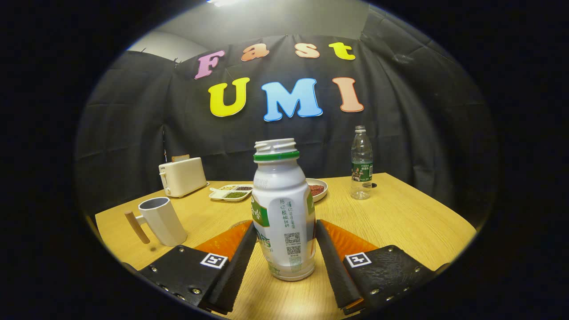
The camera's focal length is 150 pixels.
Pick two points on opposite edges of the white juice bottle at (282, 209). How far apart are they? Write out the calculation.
True size ≈ 5.3 cm
Edge pixels: (251, 213), (314, 207)
Size in pixels = √((314 − 251)² + (213 − 207)²) = 63 px
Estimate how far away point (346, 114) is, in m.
0.786
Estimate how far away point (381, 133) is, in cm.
73.9
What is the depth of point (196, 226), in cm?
27.3
